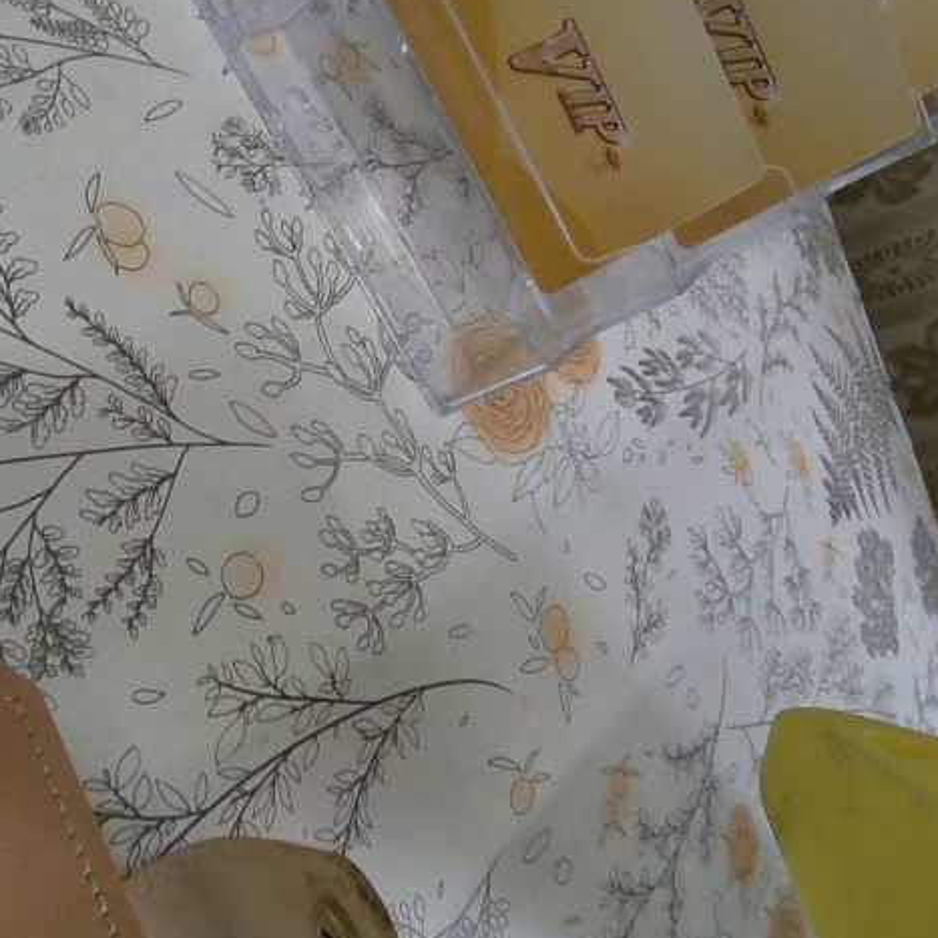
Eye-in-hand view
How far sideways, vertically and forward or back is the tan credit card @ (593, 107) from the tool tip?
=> 5.0 cm to the right, 6.9 cm up and 11.9 cm forward
